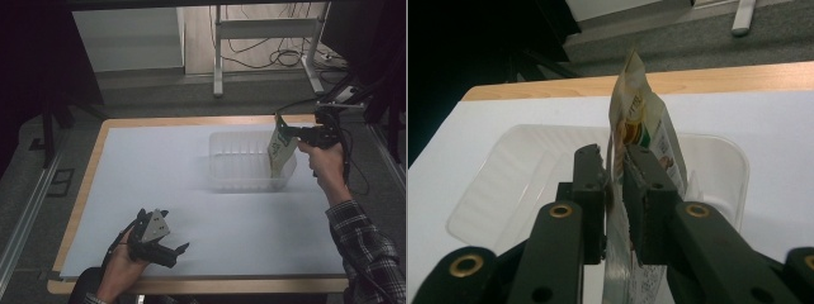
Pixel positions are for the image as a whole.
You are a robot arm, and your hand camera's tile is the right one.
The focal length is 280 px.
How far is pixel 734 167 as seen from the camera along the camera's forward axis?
0.186 m

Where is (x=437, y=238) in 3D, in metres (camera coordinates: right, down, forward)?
(-0.246, 0.124, 0.370)

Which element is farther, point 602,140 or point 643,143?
point 602,140

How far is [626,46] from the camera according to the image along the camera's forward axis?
5.323ft

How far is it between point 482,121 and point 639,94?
448 millimetres

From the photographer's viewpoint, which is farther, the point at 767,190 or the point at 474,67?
the point at 474,67

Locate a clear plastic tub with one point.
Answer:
[510,190]

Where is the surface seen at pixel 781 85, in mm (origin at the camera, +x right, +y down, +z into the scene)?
(190, -74, 323)

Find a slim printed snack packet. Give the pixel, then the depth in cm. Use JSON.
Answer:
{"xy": [639, 114], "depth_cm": 13.9}

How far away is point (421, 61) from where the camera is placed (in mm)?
912

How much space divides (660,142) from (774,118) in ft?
0.589

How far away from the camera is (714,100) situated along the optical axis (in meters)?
0.323

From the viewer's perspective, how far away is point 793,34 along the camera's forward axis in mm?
1206

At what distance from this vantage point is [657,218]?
3.03 inches

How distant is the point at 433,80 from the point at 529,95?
0.684 m

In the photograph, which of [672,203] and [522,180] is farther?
[522,180]

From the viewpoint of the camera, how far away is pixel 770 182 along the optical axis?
0.251 meters

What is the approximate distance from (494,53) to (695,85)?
3.914 ft

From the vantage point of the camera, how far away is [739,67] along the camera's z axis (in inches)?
14.23
